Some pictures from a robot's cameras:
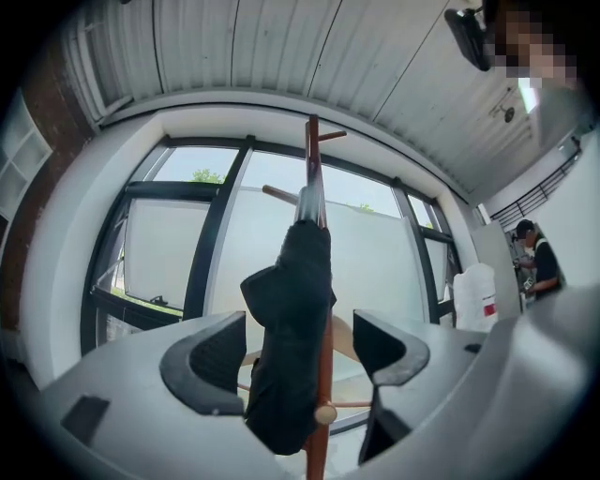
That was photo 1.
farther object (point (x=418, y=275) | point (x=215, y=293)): point (x=418, y=275)
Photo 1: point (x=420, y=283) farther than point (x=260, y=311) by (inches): 33.3
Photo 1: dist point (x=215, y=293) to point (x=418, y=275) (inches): 59.7
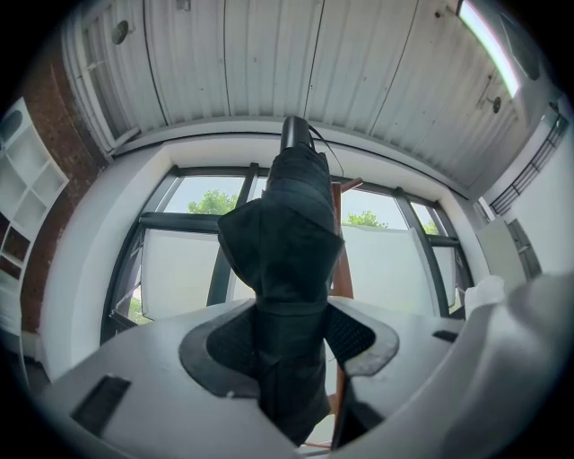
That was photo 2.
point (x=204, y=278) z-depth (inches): 30.6
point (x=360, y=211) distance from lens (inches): 45.0
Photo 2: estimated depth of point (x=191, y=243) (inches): 34.0
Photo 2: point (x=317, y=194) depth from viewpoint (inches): 3.3
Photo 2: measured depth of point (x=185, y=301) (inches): 27.5
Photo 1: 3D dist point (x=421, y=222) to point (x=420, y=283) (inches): 36.7
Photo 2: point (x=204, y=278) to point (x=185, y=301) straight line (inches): 8.5
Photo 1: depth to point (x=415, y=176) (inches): 51.5
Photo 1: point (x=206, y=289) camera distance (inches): 22.3
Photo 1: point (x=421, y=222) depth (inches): 57.8
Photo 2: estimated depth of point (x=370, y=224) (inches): 42.5
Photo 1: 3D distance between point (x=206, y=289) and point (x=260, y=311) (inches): 24.2
